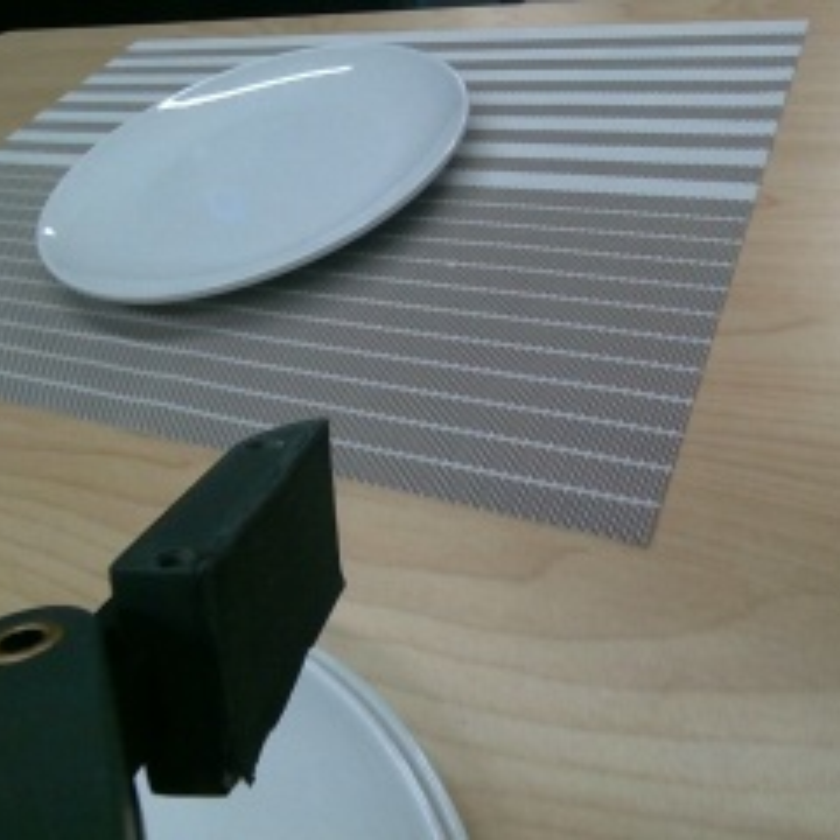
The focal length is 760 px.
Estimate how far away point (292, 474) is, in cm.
8.2
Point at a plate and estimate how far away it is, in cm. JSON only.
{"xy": [257, 169], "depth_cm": 37.1}
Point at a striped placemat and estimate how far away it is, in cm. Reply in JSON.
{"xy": [491, 341], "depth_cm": 26.2}
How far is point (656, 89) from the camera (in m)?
0.352
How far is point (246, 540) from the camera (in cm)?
7.2
